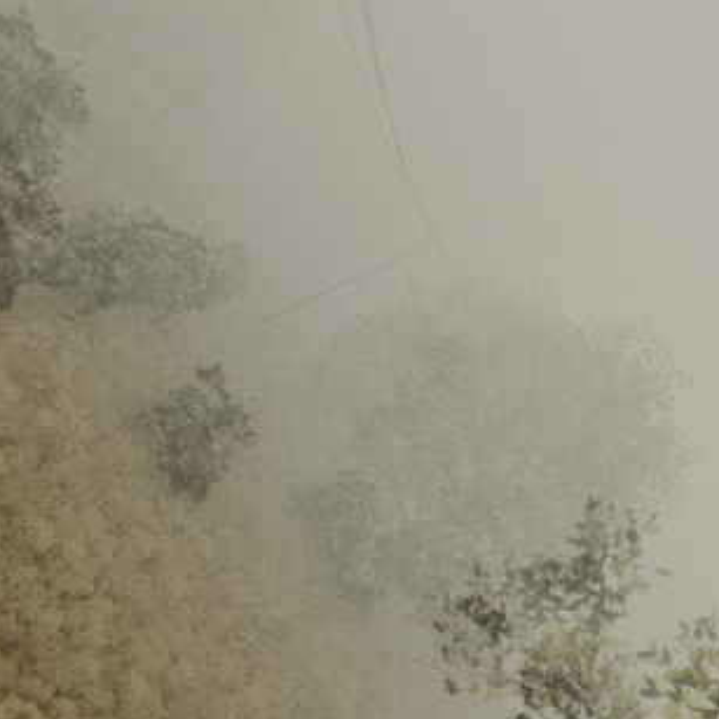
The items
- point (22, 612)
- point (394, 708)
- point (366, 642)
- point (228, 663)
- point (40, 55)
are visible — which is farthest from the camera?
point (366, 642)

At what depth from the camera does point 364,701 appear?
2201 cm

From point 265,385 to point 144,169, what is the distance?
1359 centimetres

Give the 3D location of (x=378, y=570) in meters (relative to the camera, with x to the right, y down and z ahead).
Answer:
(0.81, 7.60, 26.48)

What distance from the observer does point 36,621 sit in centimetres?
1179

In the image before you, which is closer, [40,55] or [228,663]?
[228,663]

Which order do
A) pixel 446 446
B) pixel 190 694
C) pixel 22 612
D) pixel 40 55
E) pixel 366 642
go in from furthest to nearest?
pixel 446 446, pixel 366 642, pixel 40 55, pixel 190 694, pixel 22 612

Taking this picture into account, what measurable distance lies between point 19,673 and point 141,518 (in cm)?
562

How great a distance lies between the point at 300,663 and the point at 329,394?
2350cm

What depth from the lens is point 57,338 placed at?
1933 cm

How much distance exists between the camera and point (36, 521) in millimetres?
12780

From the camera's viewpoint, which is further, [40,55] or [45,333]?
[40,55]

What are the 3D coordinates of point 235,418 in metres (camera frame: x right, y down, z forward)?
(-2.95, 1.55, 19.35)

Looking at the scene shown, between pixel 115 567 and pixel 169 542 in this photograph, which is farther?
pixel 169 542

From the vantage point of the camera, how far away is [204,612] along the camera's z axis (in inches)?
661

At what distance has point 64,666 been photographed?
1139cm

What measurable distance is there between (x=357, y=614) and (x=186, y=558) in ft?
36.7

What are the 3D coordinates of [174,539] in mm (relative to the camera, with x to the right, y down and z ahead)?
(-3957, 4071, 17166)

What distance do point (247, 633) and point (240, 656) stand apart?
0.61m

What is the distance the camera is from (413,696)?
27.3m
